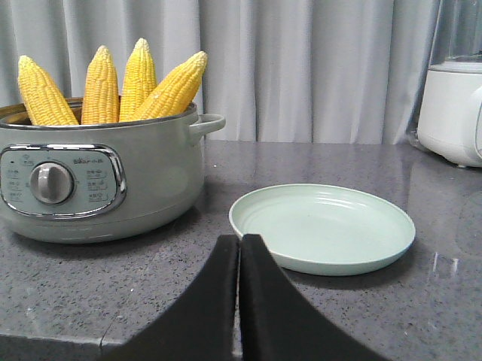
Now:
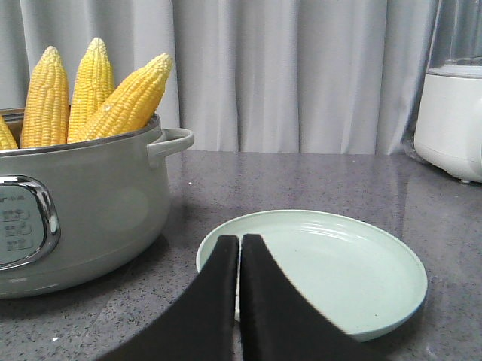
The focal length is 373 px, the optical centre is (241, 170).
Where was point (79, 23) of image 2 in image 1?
[115, 25]
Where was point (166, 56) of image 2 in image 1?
[202, 53]
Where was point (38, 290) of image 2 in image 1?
[108, 236]
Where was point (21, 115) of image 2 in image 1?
[77, 103]
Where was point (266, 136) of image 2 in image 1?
[282, 127]
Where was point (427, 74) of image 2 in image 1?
[429, 70]
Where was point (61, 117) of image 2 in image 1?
[113, 105]
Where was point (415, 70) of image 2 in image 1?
[418, 67]
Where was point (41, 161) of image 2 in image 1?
[115, 134]
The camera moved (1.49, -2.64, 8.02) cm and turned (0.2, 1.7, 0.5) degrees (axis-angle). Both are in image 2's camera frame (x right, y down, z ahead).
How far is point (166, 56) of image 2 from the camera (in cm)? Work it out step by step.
Match in image 1: (202, 53)
Lens distortion: small
Without the rotation = (202, 53) rotated by (-0.2, -1.7, -0.5) degrees = (190, 54)
Parallax in x = 190 - 166 = 24 px
Pixels from centre = 190 - 241 = -51 px
Depth = (focal length * move right - pixels from centre * move ahead) / parallax = (373 * 1.49 - (-51) * 8.02) / 24 = (555.77 - (-409.02)) / 24 = 964.79 / 24 = 40.2 cm
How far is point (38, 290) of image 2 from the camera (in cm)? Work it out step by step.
Match in image 1: (108, 236)
Lens distortion: small
Without the rotation = (108, 236) rotated by (-0.2, -1.7, -0.5) degrees = (96, 239)
Parallax in x = 96 - 38 = 58 px
Pixels from centre = 96 - 241 = -145 px
Depth = (focal length * move right - pixels from centre * move ahead) / parallax = (373 * 1.49 - (-145) * 8.02) / 58 = (555.77 - (-1162.9)) / 58 = 1718.67 / 58 = 29.6 cm
